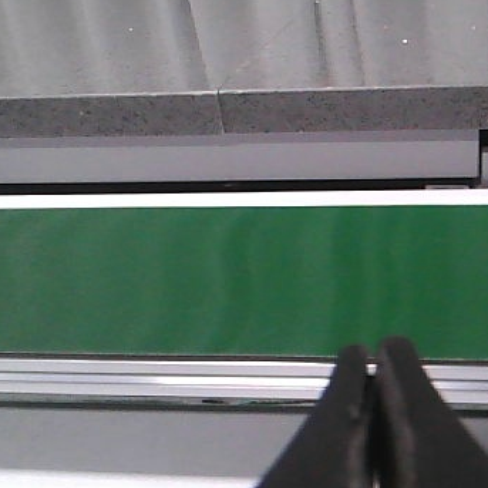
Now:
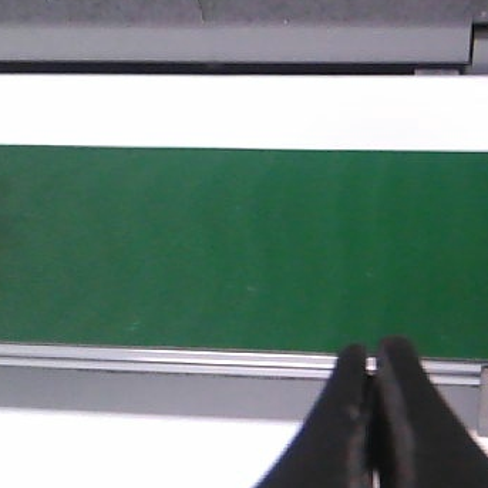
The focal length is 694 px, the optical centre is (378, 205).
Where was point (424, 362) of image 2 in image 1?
[431, 369]
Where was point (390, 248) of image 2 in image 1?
[396, 276]
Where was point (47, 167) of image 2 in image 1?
[52, 224]
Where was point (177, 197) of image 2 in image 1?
[178, 243]
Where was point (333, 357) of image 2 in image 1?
[330, 365]
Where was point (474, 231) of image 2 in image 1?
[485, 262]
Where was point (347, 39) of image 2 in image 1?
[360, 150]
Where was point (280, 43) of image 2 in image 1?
[296, 156]
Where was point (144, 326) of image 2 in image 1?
[126, 342]
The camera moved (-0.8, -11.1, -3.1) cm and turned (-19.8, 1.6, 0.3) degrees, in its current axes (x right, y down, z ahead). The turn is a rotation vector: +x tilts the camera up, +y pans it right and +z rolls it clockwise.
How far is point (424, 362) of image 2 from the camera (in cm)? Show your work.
Same point in image 1: (431, 369)
Lens distortion: small
With the camera's turn undone = (431, 369) rotated by (19.8, -1.6, -0.3) degrees = (411, 126)
Shift in y = 126 − 362 = -236 px
Pixels from centre = 126 − 205 = -79 px
Depth = (focal length × move down − pixels from centre × move ahead) ÷ shift = (694 × (-11.1) − (-79) × (-3.1)) ÷ (-236) = (-7703.4 − 244.9) ÷ (-236) = -7948.3 ÷ (-236) = 33.7 cm
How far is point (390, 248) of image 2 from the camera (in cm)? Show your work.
Same point in image 1: (396, 276)
Lens distortion: small
With the camera's turn undone = (396, 276) rotated by (19.8, -1.6, -0.3) degrees = (376, 32)
Shift in y = 32 − 248 = -216 px
Pixels from centre = 32 − 205 = -173 px
Depth = (focal length × move down − pixels from centre × move ahead) ÷ shift = (694 × (-11.1) − (-173) × (-3.1)) ÷ (-216) = (-7703.4 − 536.3) ÷ (-216) = -8239.7 ÷ (-216) = 38.1 cm
